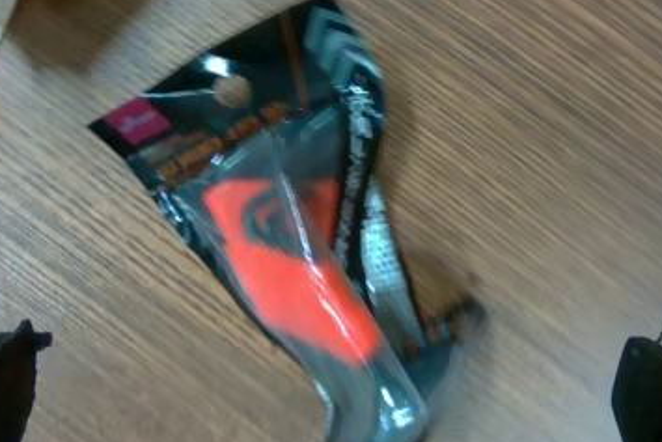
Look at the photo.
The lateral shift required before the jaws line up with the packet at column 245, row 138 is 2.2 centimeters to the left.
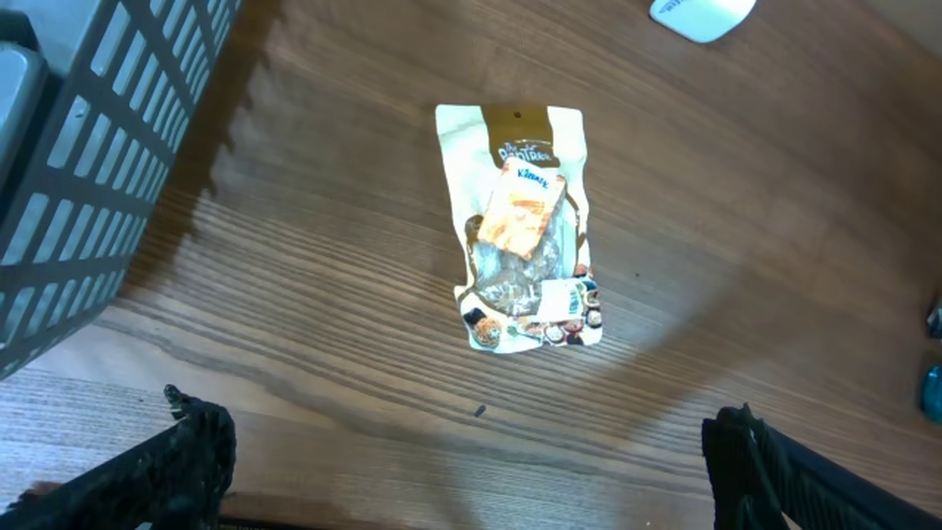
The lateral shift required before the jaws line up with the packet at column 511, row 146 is 3.4 centimeters to the right.
